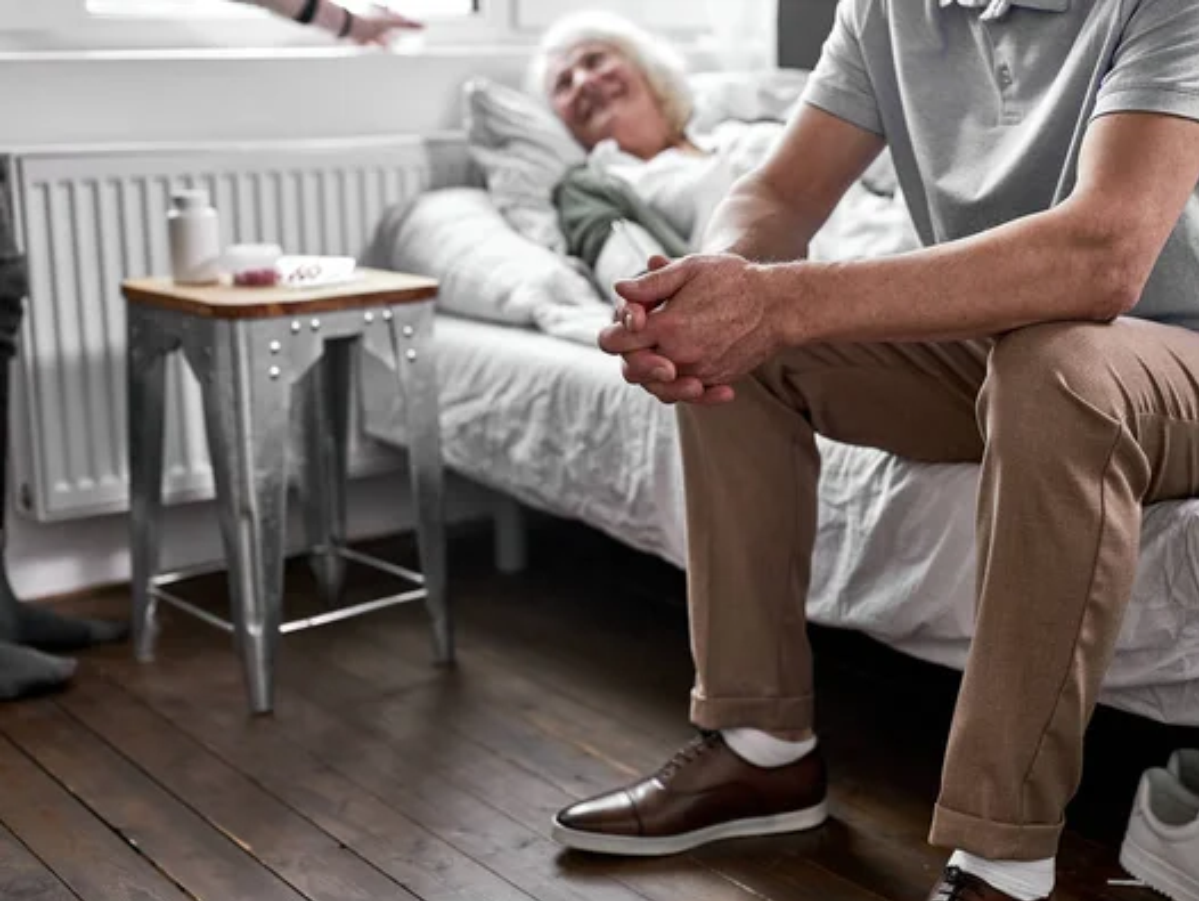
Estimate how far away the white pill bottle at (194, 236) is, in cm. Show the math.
Edges: (190, 188), (200, 284)
Actual size ≈ 12.0 cm
Apparent size = sqrt((200 - 190)^2 + (284 - 188)^2) = 97 px
Focal length ≈ 1820 px
Distance = focal length * actual size / apparent size = 1820 * 12.0 / 97 = 225.2 cm
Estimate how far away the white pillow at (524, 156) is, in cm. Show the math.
Edges: (471, 80), (564, 254)
Actual size ≈ 30.6 cm
Apparent size = sqrt((564 - 471)^2 + (254 - 80)^2) = 197 px
Distance = focal length * actual size / apparent size = 1820 * 30.6 / 197 = 282.7 cm
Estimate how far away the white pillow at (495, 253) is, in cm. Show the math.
Edges: (424, 192), (606, 306)
Actual size ≈ 31.5 cm
Apparent size = sqrt((606 - 424)^2 + (306 - 192)^2) = 215 px
Distance = focal length * actual size / apparent size = 1820 * 31.5 / 215 = 266.7 cm
